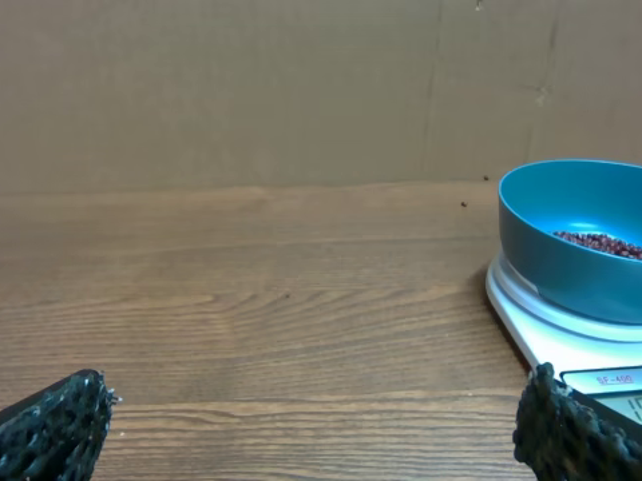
Query: How far must the fingertips go to be at the bowl at pixel (621, 241) in cm? A rough figure will do. Just the number.
Result: 39
Query: How far is the scale at pixel (641, 393) in front of your fingers, counting only the direction they point in cm? A rough figure will do. Just the number.
Result: 13
Query: Is the scale at pixel (641, 393) located on the left relative to the gripper in this image? (yes/no)
Result: No.
